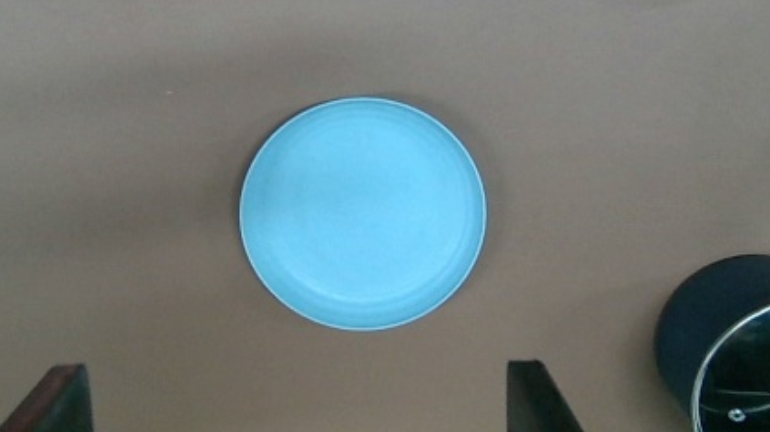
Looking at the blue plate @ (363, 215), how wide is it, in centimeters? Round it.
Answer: 20 cm.
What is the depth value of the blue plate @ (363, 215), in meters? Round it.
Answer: 0.59 m.
